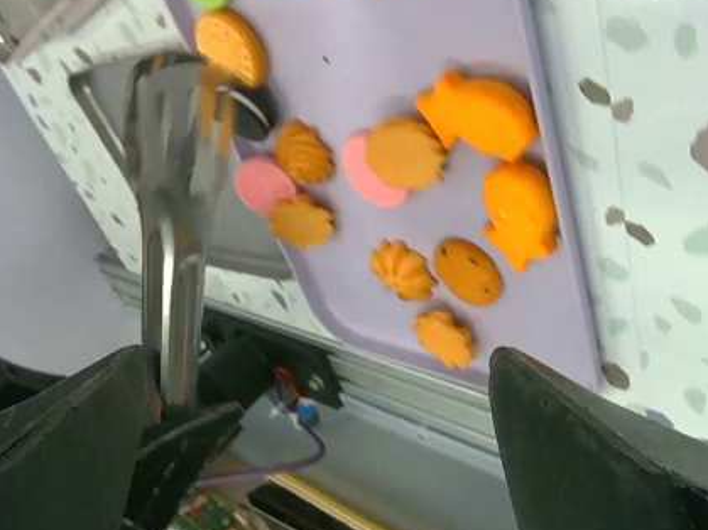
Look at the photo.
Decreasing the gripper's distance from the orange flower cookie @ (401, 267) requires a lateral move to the right.
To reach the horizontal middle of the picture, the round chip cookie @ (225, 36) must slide right.
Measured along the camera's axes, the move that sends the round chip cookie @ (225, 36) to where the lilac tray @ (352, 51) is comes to 6.7 centimetres to the right, 2.2 centimetres down and 3.8 centimetres back.
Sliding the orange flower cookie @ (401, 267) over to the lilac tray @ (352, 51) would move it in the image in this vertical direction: up.
